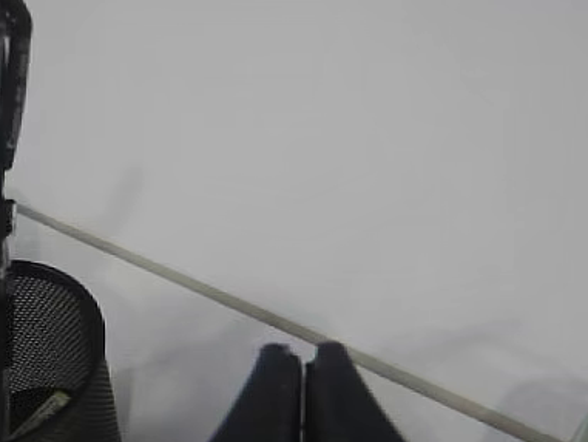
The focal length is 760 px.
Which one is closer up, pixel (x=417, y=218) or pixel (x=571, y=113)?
pixel (x=417, y=218)
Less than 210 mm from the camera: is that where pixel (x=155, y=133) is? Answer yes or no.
no
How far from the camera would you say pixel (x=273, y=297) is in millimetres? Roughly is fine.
432 mm
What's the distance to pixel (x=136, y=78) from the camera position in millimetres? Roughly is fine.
558 mm
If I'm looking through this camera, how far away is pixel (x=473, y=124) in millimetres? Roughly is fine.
544 mm
